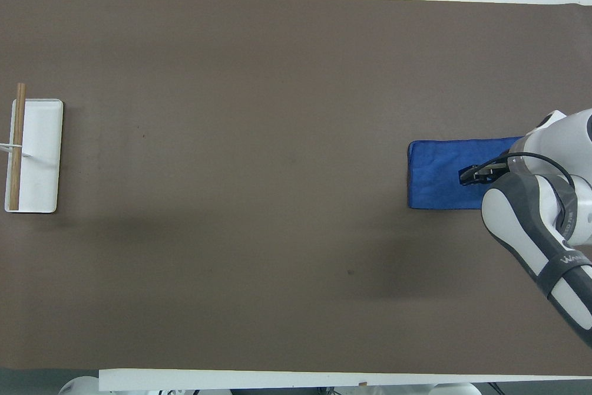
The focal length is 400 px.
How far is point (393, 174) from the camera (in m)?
0.850
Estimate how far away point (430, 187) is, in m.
0.846
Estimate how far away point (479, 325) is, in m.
0.828
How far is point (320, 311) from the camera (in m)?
0.829
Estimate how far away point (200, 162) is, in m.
0.854
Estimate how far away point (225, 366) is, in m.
0.818
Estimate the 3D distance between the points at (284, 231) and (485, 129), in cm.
48.1
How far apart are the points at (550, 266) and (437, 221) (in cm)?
39.5
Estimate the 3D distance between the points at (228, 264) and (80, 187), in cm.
35.0
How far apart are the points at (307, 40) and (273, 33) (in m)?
0.075
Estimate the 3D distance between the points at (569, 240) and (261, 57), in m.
0.649
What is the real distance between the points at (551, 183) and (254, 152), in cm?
52.8
